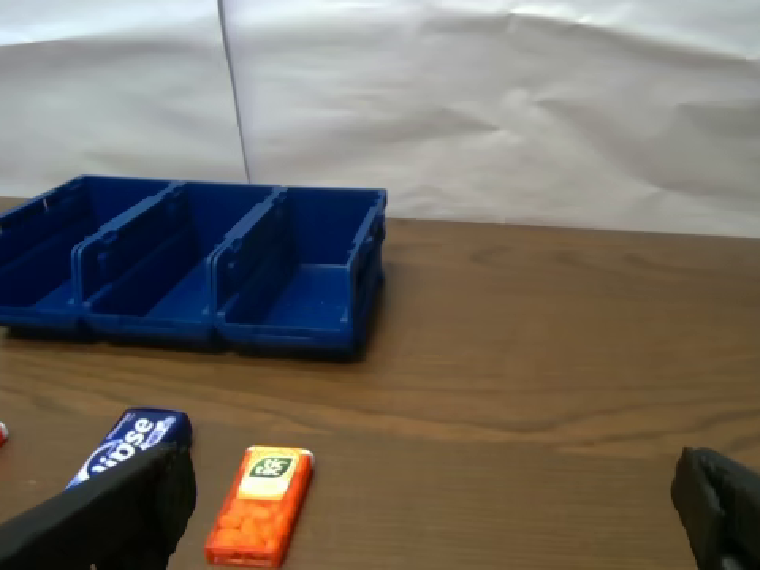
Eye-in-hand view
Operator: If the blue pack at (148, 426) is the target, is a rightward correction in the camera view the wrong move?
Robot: yes
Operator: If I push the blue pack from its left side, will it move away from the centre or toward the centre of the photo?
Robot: toward the centre
